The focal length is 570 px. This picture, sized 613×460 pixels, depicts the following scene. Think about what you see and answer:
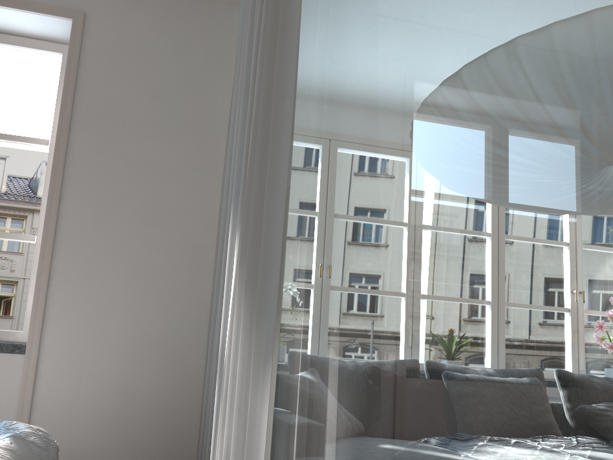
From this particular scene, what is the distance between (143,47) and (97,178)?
763 mm

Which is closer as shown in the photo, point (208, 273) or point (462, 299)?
point (462, 299)

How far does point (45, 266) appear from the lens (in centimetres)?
274

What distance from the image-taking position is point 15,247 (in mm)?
57627

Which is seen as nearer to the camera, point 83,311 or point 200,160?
point 83,311

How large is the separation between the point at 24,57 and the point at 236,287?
32.4 meters

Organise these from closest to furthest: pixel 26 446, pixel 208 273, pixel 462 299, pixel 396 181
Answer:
1. pixel 462 299
2. pixel 396 181
3. pixel 26 446
4. pixel 208 273

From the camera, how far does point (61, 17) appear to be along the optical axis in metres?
3.06

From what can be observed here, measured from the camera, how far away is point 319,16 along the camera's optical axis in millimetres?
1463

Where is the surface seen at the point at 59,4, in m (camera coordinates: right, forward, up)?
(-1.28, 3.08, 1.16)

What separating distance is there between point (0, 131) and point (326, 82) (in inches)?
1265

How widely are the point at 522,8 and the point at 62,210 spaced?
8.87 ft

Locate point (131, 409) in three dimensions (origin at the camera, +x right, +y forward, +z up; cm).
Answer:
(-84, 269, -86)

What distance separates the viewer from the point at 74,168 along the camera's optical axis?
2.90m

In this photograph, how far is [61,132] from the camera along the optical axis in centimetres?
291

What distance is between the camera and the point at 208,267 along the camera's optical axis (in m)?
2.93

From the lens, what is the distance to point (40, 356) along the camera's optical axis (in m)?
2.66

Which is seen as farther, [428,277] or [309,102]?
[309,102]

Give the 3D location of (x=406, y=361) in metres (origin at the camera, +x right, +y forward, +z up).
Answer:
(0.12, 0.67, -0.15)

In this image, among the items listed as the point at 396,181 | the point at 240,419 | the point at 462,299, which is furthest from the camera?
the point at 240,419

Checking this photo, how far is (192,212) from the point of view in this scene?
2.98 metres

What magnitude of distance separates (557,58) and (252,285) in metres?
0.82

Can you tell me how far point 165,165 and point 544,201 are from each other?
2.73 metres
